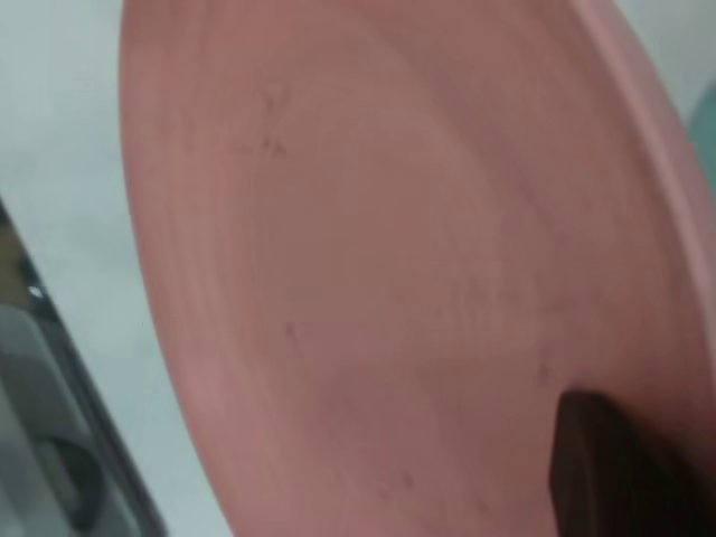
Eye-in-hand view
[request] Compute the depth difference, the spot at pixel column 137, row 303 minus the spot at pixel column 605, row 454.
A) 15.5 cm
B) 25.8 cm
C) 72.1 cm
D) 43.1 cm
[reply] B
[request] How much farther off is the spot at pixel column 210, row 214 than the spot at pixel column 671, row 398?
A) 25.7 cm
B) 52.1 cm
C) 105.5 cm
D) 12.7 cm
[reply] D
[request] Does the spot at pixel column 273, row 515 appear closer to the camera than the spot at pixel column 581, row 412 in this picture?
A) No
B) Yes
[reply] A
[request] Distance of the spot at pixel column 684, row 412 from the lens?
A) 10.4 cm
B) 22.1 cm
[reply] A
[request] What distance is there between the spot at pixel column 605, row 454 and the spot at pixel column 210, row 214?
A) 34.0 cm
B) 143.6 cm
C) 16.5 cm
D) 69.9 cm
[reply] C
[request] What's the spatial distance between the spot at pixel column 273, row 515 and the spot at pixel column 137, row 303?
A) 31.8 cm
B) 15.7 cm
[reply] B
